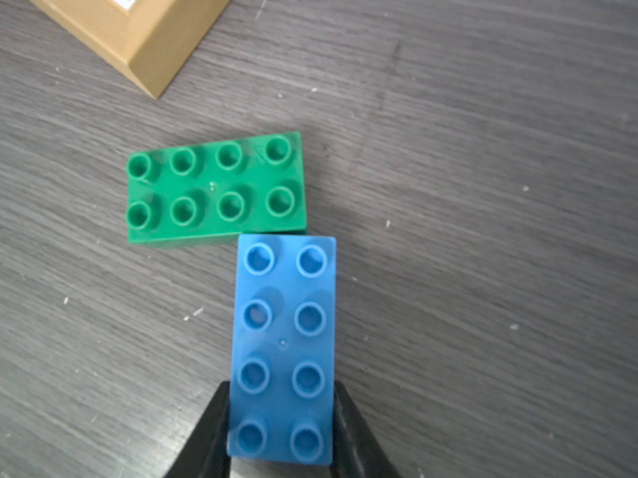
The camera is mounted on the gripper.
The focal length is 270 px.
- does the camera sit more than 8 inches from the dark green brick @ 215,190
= no
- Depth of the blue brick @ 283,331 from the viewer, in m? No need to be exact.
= 0.08
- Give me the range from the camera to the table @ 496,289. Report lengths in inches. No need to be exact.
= 4
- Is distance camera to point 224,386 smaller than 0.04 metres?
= no
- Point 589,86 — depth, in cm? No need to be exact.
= 11
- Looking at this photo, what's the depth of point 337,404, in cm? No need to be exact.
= 8
